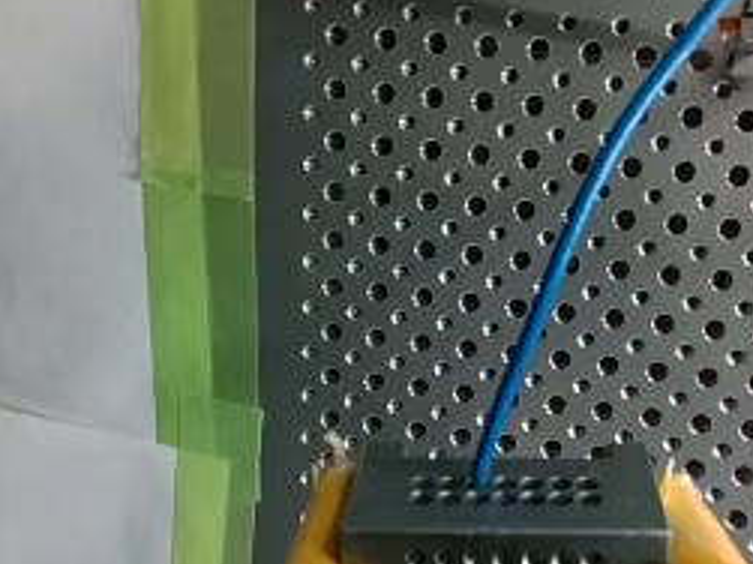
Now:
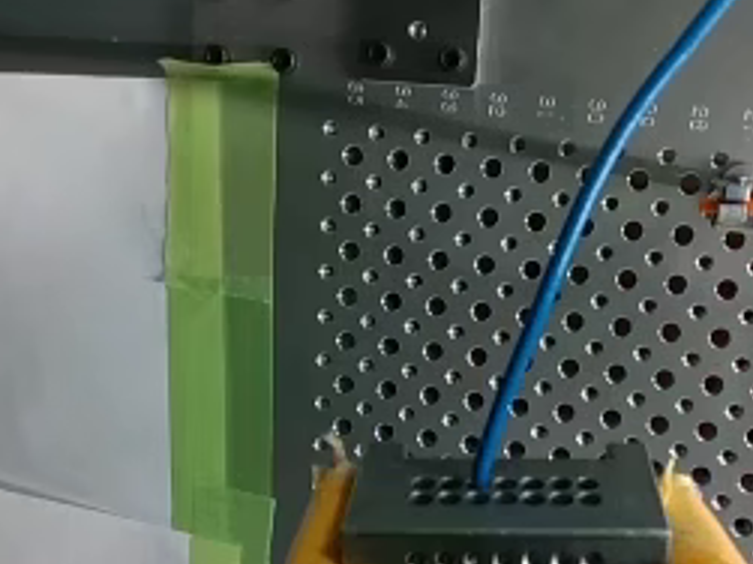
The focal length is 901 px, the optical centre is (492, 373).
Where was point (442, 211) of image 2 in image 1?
[433, 95]
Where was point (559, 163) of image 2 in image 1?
[559, 39]
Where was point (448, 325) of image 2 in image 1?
[441, 221]
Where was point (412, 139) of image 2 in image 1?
[400, 15]
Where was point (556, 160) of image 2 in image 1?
[556, 36]
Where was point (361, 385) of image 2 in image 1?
[350, 287]
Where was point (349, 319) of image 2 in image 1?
[336, 216]
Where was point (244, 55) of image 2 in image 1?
out of view
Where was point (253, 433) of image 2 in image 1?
[238, 340]
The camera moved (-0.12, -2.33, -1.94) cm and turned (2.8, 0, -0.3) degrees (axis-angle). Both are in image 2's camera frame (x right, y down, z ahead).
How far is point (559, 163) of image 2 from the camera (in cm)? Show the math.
Same point in image 1: (559, 39)
Lens distortion: small
Corrected for the turn = (559, 39) rotated by (-2.8, 0, 0.3) degrees = (559, 89)
Shift in y = 89 - 163 = -74 px
Pixels from centre = 89 - 373 = -284 px
Depth = (focal length * move down - pixels from centre * move ahead) / shift = (901 * (-2.33) - (-284) * (-1.94)) / (-74) = (-2099.33 - 550.96) / (-74) = -2650.29 / (-74) = 35.8 cm
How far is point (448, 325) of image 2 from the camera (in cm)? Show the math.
Same point in image 1: (441, 221)
Lens distortion: small
Corrected for the turn = (441, 221) rotated by (-2.8, 0, 0.3) degrees = (442, 266)
Shift in y = 266 - 325 = -59 px
Pixels from centre = 266 - 373 = -107 px
Depth = (focal length * move down - pixels from centre * move ahead) / shift = (901 * (-2.33) - (-107) * (-1.94)) / (-59) = (-2099.33 - 207.58) / (-59) = -2306.91 / (-59) = 39.1 cm
